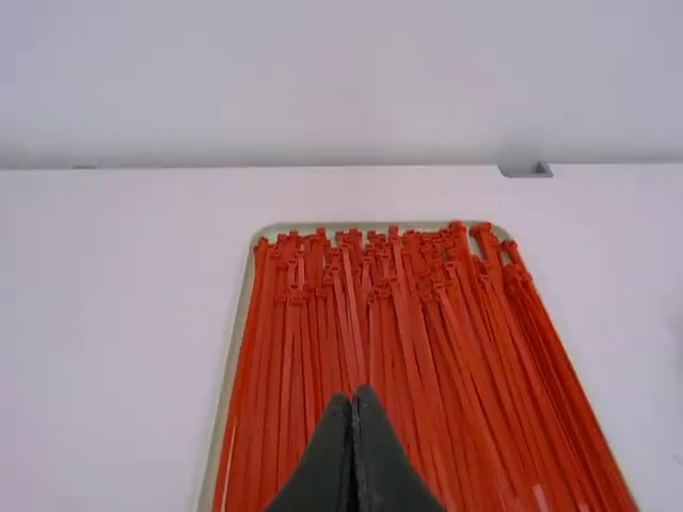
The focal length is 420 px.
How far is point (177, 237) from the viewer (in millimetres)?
432

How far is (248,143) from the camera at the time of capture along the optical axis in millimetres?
538

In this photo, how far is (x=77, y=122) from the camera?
0.507 metres

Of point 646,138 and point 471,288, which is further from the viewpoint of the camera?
point 646,138

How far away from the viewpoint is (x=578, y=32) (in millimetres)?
463

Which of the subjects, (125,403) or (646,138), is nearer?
(125,403)

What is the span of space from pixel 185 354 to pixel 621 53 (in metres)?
0.568

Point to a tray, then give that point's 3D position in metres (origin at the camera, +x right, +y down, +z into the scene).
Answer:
[239,321], at (-0.094, 0.052, 0.351)

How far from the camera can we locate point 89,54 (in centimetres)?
45.8

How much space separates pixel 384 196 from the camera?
492 mm

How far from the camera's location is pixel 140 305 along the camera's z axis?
364mm

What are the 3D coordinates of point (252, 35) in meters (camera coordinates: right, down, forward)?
(-0.108, -0.247, 0.454)

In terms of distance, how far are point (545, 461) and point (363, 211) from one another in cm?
29.7

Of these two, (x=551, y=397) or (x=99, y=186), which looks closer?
(x=551, y=397)

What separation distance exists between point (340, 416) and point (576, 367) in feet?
1.035

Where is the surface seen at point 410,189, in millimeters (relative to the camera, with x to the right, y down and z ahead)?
(72, -85, 503)

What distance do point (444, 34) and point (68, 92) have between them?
0.439m

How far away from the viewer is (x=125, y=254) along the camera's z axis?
0.412 meters
